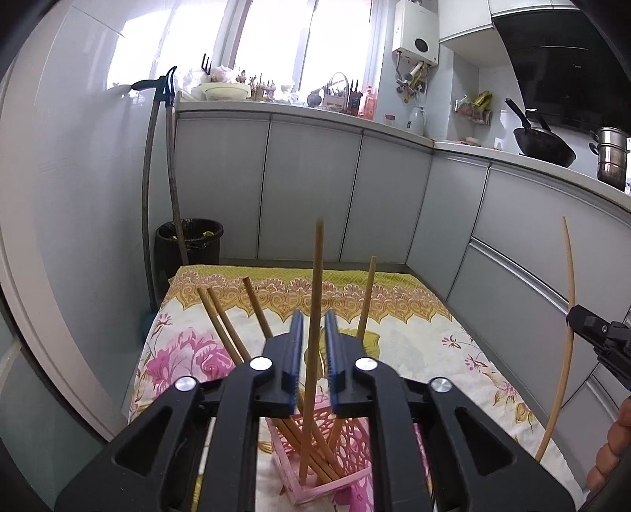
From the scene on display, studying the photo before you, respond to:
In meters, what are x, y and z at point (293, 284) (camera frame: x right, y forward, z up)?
(-0.046, 0.500, -0.055)

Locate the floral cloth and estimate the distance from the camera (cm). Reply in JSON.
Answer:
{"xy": [434, 347], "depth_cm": 39.0}

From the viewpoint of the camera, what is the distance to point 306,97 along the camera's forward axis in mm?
1364

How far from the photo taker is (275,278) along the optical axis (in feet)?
1.67

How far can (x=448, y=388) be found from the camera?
0.06m

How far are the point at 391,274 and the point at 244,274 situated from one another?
36.9cm

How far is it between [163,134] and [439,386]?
39.09 inches

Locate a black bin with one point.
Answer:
(189, 244)

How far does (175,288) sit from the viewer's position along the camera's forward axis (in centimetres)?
41.7

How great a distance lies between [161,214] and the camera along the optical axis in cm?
78.5

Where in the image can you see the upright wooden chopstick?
(315, 284)

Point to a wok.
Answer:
[544, 149]

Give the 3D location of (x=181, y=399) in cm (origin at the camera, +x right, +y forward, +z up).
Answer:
(-4.0, 5.5, -4.2)

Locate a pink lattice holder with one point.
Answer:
[347,445]

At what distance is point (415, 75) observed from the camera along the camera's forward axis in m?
1.23

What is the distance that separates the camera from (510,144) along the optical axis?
39.17 inches

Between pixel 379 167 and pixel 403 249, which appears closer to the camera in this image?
pixel 379 167

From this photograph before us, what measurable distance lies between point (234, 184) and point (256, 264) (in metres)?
0.37

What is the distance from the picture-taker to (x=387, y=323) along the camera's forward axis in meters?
0.44

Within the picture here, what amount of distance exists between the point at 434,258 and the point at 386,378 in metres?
1.14

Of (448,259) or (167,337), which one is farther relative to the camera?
(448,259)

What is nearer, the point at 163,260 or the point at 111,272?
the point at 111,272
